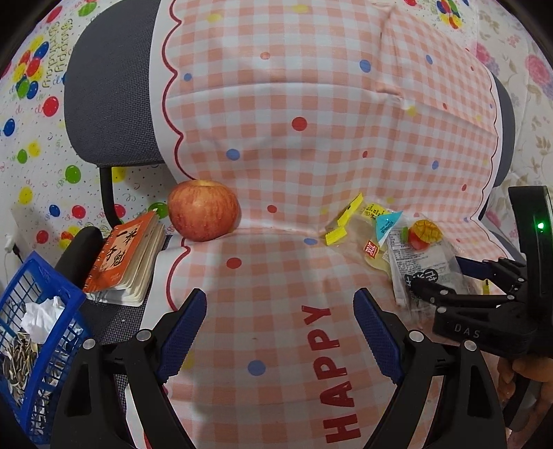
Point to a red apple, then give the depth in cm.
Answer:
(203,210), 20.8 cm

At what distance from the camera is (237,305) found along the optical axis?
166mm

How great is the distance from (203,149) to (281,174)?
9.3cm

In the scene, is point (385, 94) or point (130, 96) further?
point (385, 94)

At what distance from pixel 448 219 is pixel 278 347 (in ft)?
1.255

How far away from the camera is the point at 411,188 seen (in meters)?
0.274

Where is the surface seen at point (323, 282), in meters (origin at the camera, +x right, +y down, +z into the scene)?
(0.042, 0.052, 0.182)

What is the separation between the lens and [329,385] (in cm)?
10.9

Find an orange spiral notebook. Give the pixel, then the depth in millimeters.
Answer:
(124,259), 157 millimeters

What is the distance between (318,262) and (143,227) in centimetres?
18.1

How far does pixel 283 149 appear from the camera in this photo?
0.717 ft

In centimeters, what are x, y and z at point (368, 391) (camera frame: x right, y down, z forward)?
(6.2, 11.1, 10.1)

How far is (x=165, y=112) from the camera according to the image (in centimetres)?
18.2

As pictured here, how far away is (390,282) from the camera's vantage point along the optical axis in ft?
0.602

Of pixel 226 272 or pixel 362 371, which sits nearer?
pixel 362 371

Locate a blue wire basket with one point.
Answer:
(37, 311)

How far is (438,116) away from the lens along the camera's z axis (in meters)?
0.202

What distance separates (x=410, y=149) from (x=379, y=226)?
11.9 cm

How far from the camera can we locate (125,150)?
19.7 centimetres

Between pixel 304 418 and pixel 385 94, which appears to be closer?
pixel 304 418
